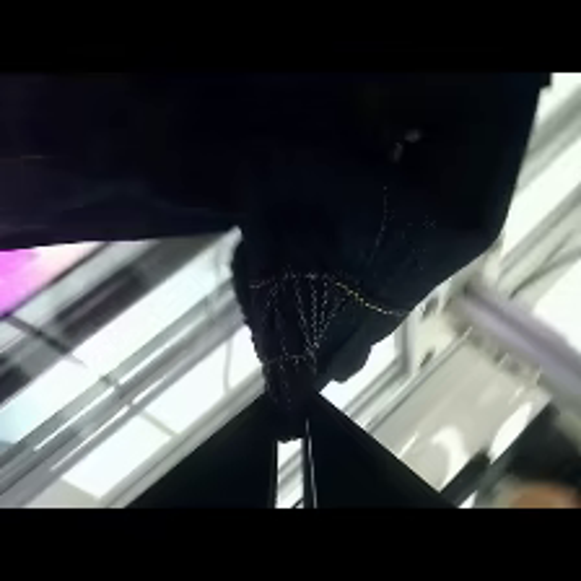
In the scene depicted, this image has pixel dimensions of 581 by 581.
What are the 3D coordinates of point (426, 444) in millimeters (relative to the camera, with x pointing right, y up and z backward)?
(175, -162, -699)

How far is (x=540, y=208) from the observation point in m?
0.485

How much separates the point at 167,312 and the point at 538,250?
0.375 metres

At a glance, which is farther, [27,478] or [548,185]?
[548,185]

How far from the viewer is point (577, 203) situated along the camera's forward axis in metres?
0.530

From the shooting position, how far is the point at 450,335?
1.627 feet

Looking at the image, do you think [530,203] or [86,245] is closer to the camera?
[86,245]

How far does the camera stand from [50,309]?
239mm

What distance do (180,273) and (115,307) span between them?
0.107 ft

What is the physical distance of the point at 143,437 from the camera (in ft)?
1.079

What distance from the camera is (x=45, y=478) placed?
0.294 meters

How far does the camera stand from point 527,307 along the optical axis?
17.62 inches

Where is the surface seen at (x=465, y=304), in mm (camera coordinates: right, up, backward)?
(141, -3, -452)

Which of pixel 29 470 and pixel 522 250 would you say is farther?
pixel 522 250

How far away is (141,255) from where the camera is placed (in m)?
0.255

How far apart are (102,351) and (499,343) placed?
29.2 cm

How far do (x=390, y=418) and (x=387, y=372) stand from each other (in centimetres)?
8.8

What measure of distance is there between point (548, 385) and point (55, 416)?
0.325 meters

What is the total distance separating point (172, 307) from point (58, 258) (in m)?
0.069

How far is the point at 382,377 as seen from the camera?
497 mm

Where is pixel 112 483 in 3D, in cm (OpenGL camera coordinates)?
(-8.5, -9.8, -33.4)
